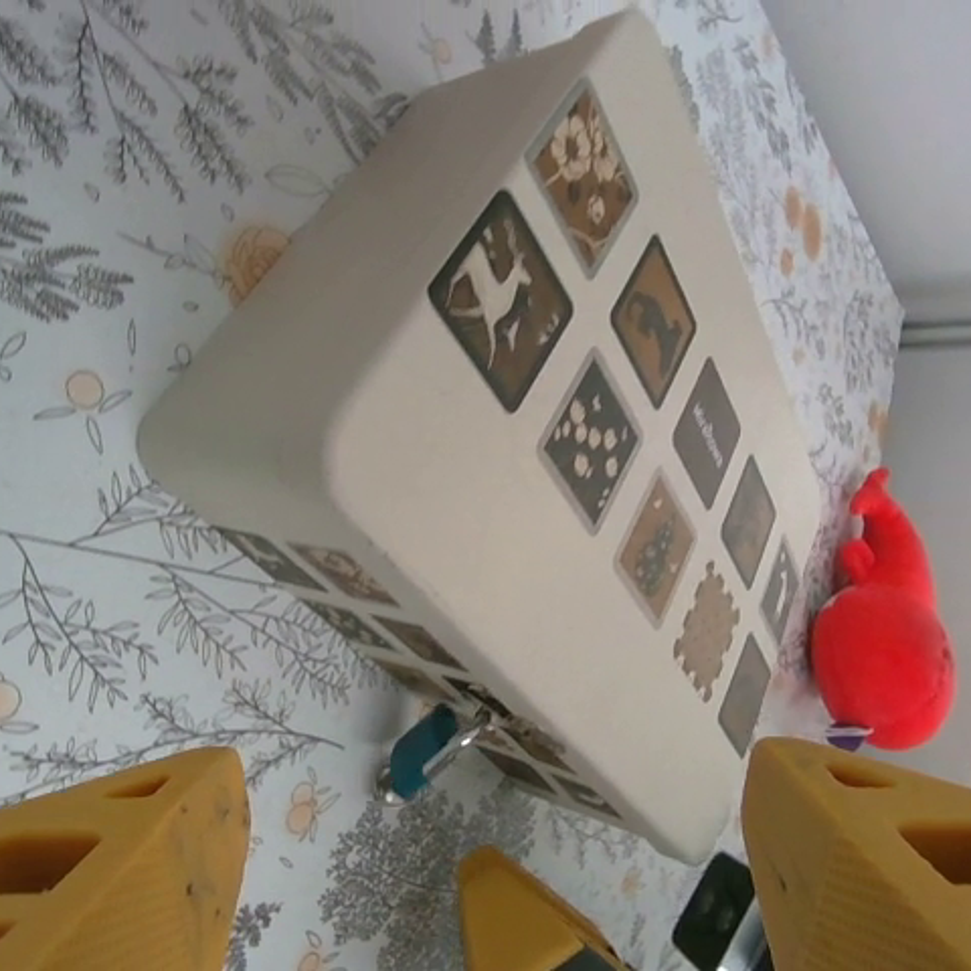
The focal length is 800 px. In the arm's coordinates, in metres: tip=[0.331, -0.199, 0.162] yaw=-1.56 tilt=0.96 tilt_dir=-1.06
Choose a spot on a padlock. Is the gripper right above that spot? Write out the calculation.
Padlock: pixel (425, 747)
Spot straight below the gripper: (7, 629)
Error right in the picture ≈ 0.120 m
Error up in the picture ≈ -0.059 m
Picture right, in the arm's axes = (cos(yaw), sin(yaw)) = (cos(-1.56), sin(-1.56)) = (0.011, -1.000)
Picture up, in the arm's axes = (-sin(yaw), cos(yaw)) = (1.000, 0.011)
Move = error right · picture right + error up · picture up = 0.120 · (0.011, -1.000) + (-0.059) · (1.000, 0.011) = (-0.058, -0.121) m
Target = tip + move = (0.331, -0.199) + (-0.058, -0.121) = (0.273, -0.320) m
Distance to move = √((-0.058)² + (-0.121)²) = 0.134 m
Lined up (within 0.02 m)? 0.134 ≥ 0.02, so no
